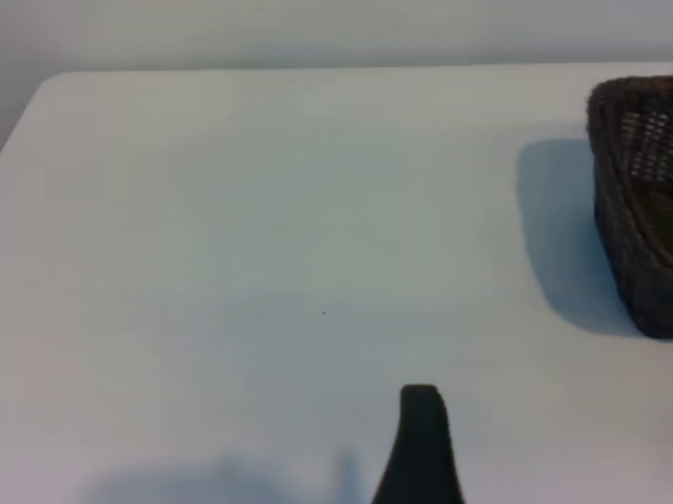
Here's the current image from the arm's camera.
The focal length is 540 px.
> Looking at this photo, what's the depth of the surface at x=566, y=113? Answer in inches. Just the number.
17.9
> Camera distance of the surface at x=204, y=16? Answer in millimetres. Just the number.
504
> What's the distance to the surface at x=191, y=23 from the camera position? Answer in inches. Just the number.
20.1
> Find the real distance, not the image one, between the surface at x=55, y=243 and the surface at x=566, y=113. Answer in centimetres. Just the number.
40.3
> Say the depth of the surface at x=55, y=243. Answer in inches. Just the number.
14.4
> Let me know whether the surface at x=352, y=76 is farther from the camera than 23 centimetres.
yes
